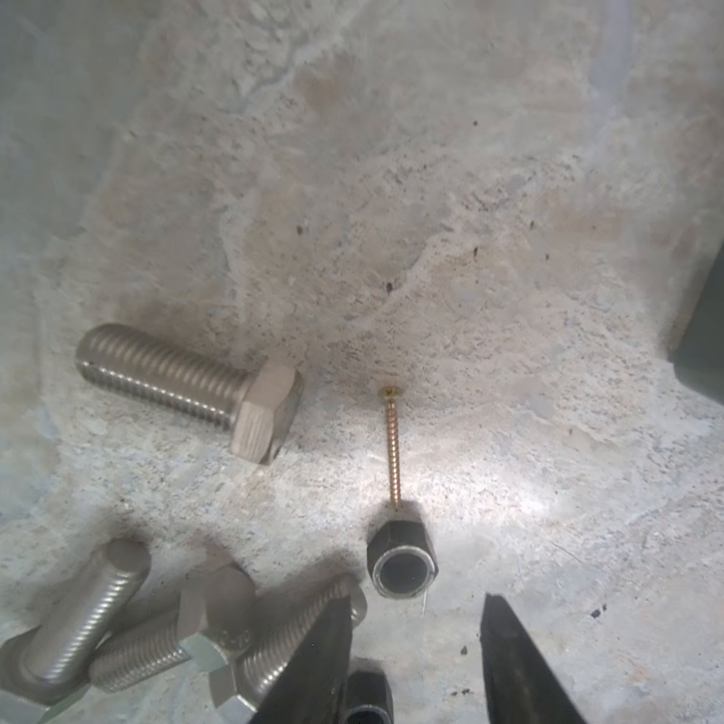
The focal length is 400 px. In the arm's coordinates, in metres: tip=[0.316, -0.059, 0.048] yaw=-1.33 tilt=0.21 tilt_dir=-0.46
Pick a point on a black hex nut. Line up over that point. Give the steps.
Black hex nut: at (401, 568)
Where the gripper would land: (395, 510)
Gap right in the image ≈ 0.001 m
Gap up in the image ≈ -0.015 m
Image right, in the arm's axes = (cos(yaw), sin(yaw)) = (cos(-1.33), sin(-1.33)) = (0.238, -0.971)
Image up, in the arm's axes = (-sin(yaw), cos(yaw)) = (0.971, 0.238)
Move = gap right · image right + gap up · image up = 0.001 · (0.238, -0.971) + (-0.015) · (0.971, 0.238) = (-0.014, -0.005) m
Target = tip + move = (0.316, -0.059) + (-0.014, -0.005) = (0.302, -0.064) m
Length of the move = √((-0.014)² + (-0.005)²) = 0.015 m
Lined up to begin with (within 0.02 m)? 0.015 < 0.02, so yes
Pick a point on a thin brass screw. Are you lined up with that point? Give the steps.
Thin brass screw: at (392, 445)
Where the gripper would land: (395, 510)
Gap right in the image ≈ -0.001 m
Gap up in the image ≈ 0.022 m
Image right, in the arm's axes = (cos(yaw), sin(yaw)) = (cos(-1.33), sin(-1.33)) = (0.238, -0.971)
Image up, in the arm's axes = (-sin(yaw), cos(yaw)) = (0.971, 0.238)
Move = gap right · image right + gap up · image up = -0.001 · (0.238, -0.971) + 0.022 · (0.971, 0.238) = (0.021, 0.006) m
Target = tip + move = (0.316, -0.059) + (0.021, 0.006) = (0.337, -0.053) m
Length of the move = √(0.021² + 0.006²) = 0.022 m
Lined up (within 0.02 m)? 0.022 ≥ 0.02, so no
